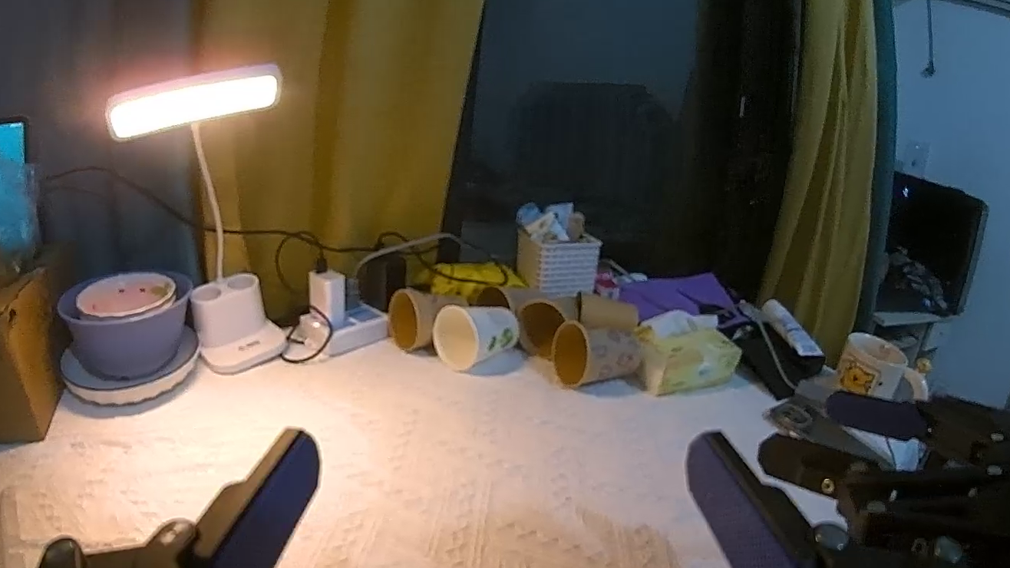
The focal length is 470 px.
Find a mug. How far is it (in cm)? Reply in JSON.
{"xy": [871, 367], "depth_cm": 45.0}
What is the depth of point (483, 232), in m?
0.805
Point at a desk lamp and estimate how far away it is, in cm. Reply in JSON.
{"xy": [235, 332], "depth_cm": 49.2}
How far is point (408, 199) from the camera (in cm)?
60.0
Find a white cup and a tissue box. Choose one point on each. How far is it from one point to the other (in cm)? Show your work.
White cup: at (470, 335), depth ≈ 51.7 cm
Tissue box: at (692, 360), depth ≈ 50.6 cm
Offset in the image plane ≈ 25.5 cm
Depth offset = 51.7 - 50.6 = 1.1 cm
Straight-line distance = √(offset in the image plane² + depth offset²) = √(25.5² + 1.1²) = 25.5 cm
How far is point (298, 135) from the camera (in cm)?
49.6
